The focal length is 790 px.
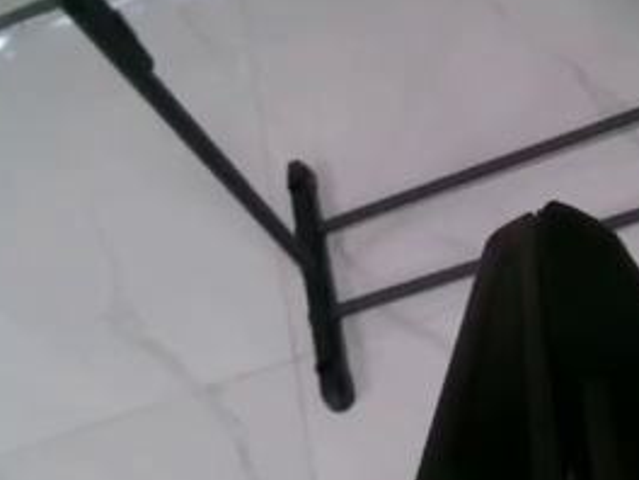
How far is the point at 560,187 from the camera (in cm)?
108.2

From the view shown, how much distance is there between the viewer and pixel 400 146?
1230 millimetres

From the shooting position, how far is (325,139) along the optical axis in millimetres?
1289

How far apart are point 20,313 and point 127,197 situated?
241 millimetres

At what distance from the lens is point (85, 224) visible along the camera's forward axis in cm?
137.1

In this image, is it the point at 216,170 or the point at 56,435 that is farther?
the point at 56,435

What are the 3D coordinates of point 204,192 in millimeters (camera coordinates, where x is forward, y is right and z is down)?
(1317, -174, -74)

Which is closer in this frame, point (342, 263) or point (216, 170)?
point (216, 170)

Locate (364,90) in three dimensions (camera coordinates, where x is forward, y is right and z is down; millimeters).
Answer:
(1313, 80, -245)

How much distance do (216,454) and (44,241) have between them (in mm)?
514

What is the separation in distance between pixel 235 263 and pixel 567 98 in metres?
0.563

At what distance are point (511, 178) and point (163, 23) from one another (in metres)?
0.780

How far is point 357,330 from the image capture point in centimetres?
109.4

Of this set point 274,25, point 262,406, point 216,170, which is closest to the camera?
point 216,170

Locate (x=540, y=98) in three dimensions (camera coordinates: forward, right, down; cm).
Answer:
(118.1, 34.4, -22.0)

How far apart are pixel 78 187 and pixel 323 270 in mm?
505

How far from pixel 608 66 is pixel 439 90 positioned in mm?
271

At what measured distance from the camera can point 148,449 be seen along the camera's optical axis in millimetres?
1119

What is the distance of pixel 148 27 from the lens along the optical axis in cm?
156.3

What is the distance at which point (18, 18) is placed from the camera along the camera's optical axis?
1692 mm

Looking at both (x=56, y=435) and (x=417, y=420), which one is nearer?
(x=417, y=420)

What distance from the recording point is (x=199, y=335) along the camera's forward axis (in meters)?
1.184

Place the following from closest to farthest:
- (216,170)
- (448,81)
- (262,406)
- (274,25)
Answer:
(216,170) → (262,406) → (448,81) → (274,25)
